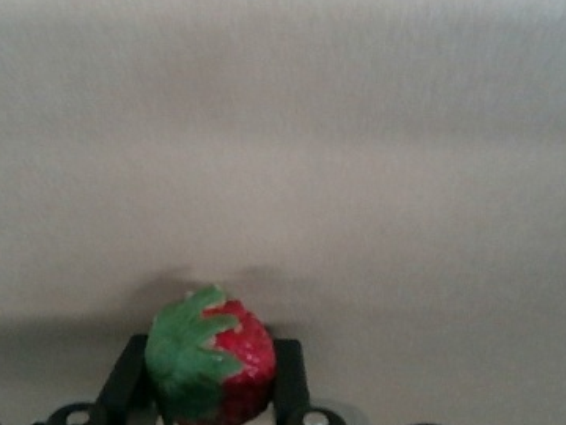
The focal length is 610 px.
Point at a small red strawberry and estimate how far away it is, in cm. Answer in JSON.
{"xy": [211, 361], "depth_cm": 13.3}
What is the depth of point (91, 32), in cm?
13.9
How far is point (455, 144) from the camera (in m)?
0.149
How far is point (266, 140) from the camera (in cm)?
14.7
